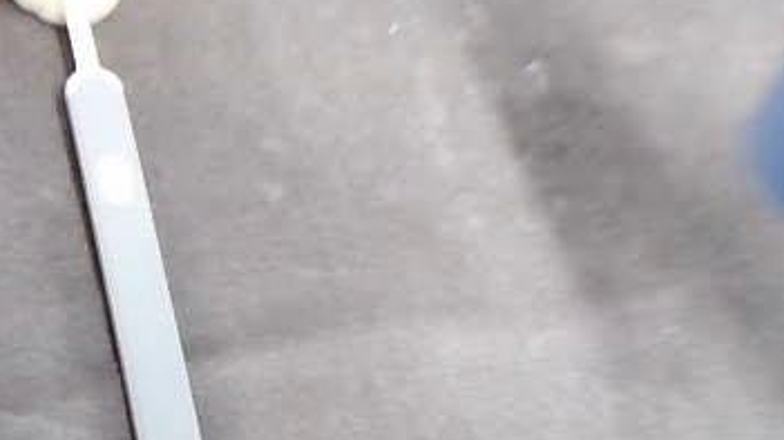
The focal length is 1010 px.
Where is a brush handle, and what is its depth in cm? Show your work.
Location: (117, 199)
Edges: (111, 318), (171, 306)
Size in pixels = sqrt((171 - 111)^2 + (318 - 306)^2) = 61 px
Real size: about 1.8 cm
Depth = focal length * real size / size in pixels = 1010 * 1.8 / 61 = 29.8 cm
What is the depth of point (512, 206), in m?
0.434
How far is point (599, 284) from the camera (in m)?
0.436
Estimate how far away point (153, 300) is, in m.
0.321
